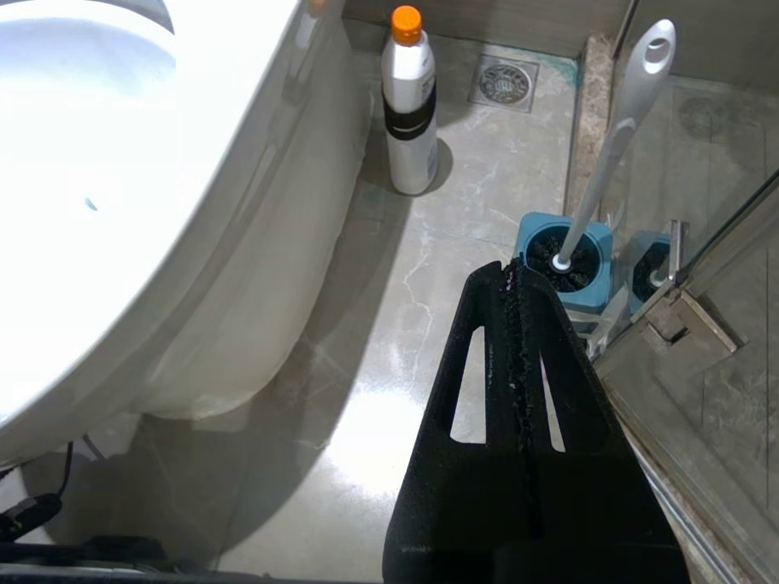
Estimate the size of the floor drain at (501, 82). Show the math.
Actual span ≈ 9.9 cm
Edge pixels: (474, 77), (533, 88)
Apparent span = √((533 − 474)² + (88 − 77)²) = 60 px
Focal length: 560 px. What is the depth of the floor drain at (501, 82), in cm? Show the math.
Distance = focal length × actual span / apparent span = 560 × 9.9 / 60 = 92.4 cm
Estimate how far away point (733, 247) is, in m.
0.338
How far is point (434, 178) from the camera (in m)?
0.820
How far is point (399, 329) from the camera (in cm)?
72.2
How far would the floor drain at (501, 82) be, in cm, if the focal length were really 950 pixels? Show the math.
Distance = focal length × actual span / apparent span = 950 × 9.9 / 60 = 156.8 cm
